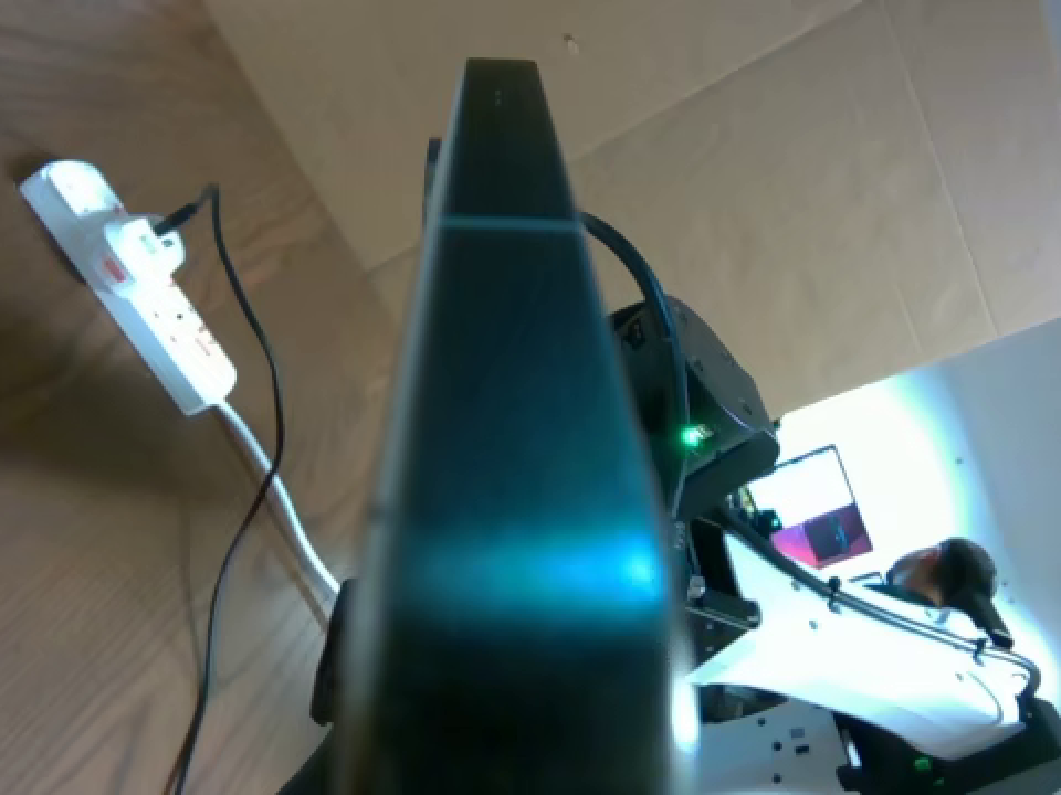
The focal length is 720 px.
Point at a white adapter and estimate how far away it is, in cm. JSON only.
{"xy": [127, 261], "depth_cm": 50.0}
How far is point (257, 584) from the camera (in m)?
0.560
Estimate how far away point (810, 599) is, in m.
0.321
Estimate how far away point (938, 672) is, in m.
0.333
